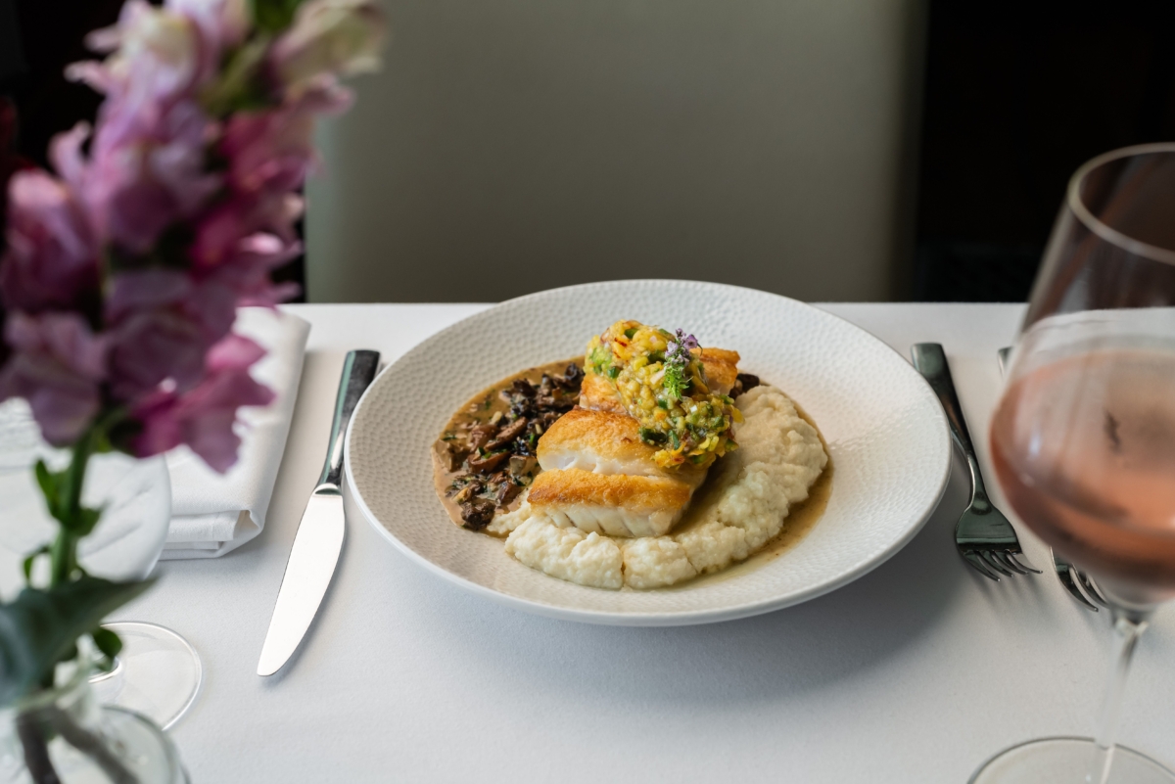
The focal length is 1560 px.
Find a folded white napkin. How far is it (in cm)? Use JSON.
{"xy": [258, 455], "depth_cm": 76.0}
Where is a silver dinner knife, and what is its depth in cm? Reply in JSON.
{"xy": [316, 530], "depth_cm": 73.6}
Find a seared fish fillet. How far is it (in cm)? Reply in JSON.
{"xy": [607, 477], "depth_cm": 72.8}
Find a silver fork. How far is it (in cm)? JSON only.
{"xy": [1059, 562], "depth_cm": 69.5}
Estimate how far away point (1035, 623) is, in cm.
66.9
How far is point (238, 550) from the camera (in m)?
0.724
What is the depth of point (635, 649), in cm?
66.9
